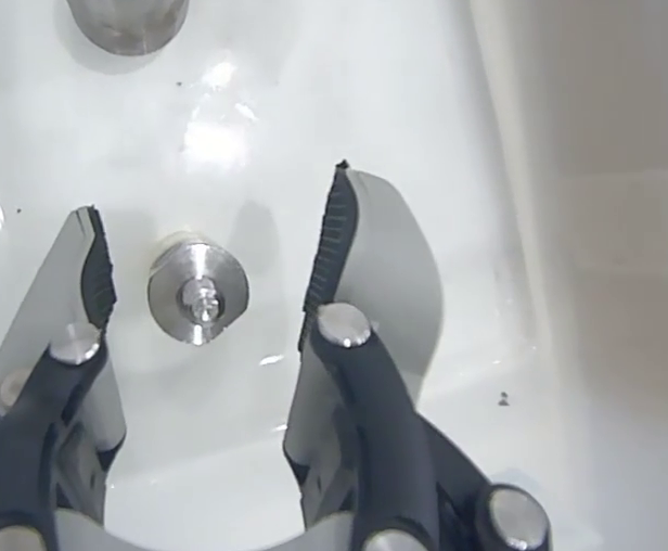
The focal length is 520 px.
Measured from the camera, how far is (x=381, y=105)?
0.182 meters

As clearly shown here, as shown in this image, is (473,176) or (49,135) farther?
(473,176)

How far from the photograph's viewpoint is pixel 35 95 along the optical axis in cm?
14.4

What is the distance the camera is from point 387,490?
0.232 feet

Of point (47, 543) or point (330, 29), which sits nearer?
point (47, 543)

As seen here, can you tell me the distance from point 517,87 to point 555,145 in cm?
2.4

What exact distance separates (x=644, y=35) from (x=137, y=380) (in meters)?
0.176

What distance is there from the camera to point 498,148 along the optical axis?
0.197 m

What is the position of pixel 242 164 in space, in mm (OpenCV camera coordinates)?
(-32, -36, 169)

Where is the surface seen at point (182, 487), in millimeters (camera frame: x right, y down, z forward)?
(-54, 76, 184)

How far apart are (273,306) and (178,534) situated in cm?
8.9

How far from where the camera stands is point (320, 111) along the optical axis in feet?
0.574

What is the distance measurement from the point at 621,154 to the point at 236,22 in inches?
4.77

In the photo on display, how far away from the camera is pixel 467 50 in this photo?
0.615 feet

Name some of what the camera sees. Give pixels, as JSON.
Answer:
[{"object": "clear bin", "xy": [583, 93]}, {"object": "small steel stud", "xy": [198, 304]}]

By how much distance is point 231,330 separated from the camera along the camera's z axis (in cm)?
17.8

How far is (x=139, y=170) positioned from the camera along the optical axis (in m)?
0.159

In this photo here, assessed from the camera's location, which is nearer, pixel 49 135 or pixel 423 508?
pixel 423 508
